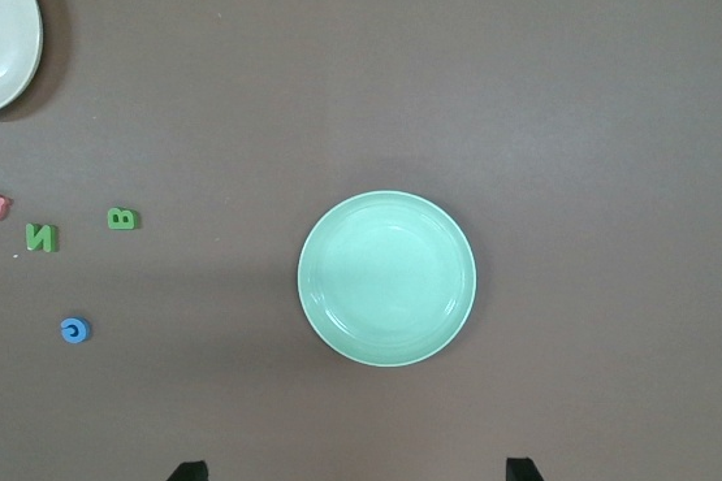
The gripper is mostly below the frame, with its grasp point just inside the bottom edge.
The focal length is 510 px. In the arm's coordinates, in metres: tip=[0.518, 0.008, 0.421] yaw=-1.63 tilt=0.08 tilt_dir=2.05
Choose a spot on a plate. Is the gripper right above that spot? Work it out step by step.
Plate: pixel (385, 267)
Going straight down, the gripper lands at: (403, 279)
Error right in the image ≈ -0.021 m
Error up in the image ≈ 0.015 m
Image right, in the arm's axes = (cos(yaw), sin(yaw)) = (cos(-1.63), sin(-1.63)) = (-0.059, -0.998)
Image up, in the arm's axes = (-sin(yaw), cos(yaw)) = (0.998, -0.059)
Move = error right · image right + error up · image up = -0.021 · (-0.059, -0.998) + 0.015 · (0.998, -0.059) = (0.016, 0.020) m
New position = tip + move = (0.518, 0.008) + (0.016, 0.020) = (0.534, 0.028) m
Length of the move = √(0.016² + 0.020²) = 0.026 m
Lined up (within 0.02 m)? 0.026 ≥ 0.02, so no
